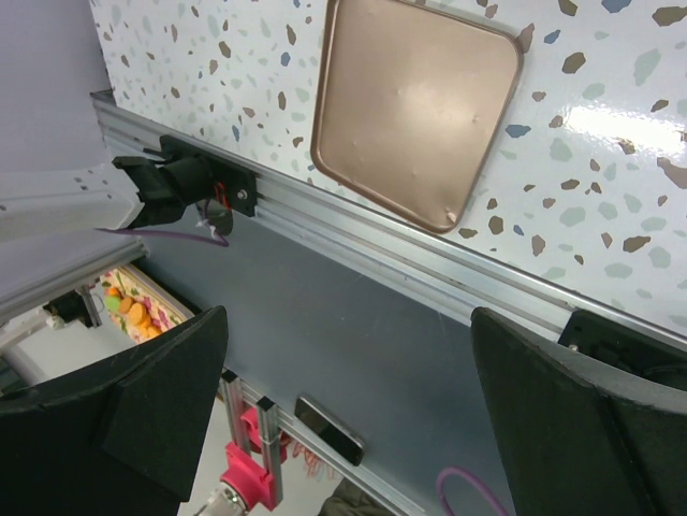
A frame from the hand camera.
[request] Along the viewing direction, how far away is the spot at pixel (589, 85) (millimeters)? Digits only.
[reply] 301
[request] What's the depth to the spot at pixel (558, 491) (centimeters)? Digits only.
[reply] 8.7
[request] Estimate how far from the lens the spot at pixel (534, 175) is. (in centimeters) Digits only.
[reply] 35.3
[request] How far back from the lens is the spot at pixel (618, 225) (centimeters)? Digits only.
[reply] 33.2
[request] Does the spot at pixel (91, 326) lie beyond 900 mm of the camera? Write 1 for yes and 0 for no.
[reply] 1
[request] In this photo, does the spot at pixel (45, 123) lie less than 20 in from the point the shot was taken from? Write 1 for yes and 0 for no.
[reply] 0
